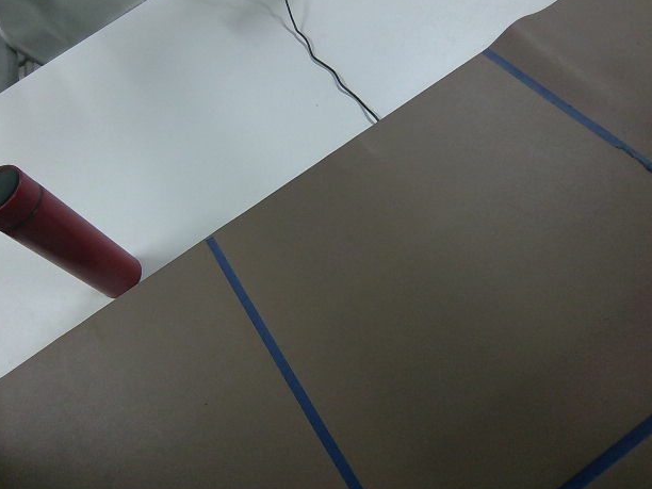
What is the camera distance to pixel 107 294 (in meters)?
0.69

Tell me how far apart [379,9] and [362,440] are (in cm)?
70.7

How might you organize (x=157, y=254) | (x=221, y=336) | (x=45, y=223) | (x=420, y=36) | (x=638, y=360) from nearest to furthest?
1. (x=638, y=360)
2. (x=221, y=336)
3. (x=45, y=223)
4. (x=157, y=254)
5. (x=420, y=36)

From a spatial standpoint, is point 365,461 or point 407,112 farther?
point 407,112

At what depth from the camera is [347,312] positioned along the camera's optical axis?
48.5 centimetres

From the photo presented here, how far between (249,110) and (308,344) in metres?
0.46

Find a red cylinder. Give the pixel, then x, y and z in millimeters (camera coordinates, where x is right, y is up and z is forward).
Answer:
(62,231), at (-313, 15, 589)

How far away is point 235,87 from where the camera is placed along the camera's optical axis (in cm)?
83.7

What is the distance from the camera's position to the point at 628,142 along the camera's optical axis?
0.50 m

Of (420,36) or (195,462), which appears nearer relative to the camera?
(195,462)

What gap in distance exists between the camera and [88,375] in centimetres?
51.9

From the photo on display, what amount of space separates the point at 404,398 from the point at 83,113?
78.7 centimetres

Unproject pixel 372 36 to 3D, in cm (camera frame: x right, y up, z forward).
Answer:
(7.6, 34.2, 81.5)

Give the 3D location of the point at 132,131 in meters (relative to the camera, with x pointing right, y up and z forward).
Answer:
(-0.330, 0.193, 0.849)

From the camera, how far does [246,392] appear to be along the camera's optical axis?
47.1 centimetres

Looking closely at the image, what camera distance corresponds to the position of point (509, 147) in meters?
0.53

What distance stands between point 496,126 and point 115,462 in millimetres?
519

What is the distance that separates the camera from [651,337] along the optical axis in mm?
409
